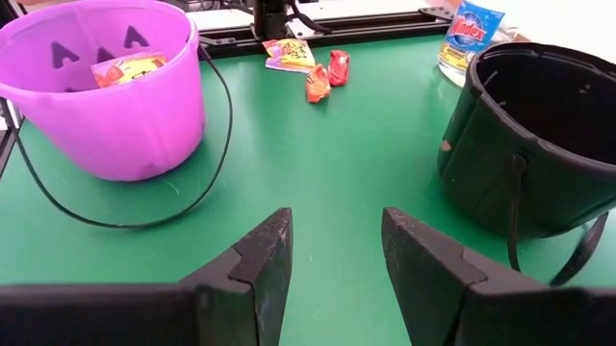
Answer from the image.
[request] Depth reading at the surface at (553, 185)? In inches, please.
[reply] 9.3 in.
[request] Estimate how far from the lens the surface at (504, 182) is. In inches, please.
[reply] 10.3 in.
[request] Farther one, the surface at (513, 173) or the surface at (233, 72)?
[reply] The surface at (233, 72).
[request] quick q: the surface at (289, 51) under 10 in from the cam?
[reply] No.
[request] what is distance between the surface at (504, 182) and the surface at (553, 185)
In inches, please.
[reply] 1.3 in.
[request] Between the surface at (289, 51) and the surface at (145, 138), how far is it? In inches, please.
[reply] 11.9 in.
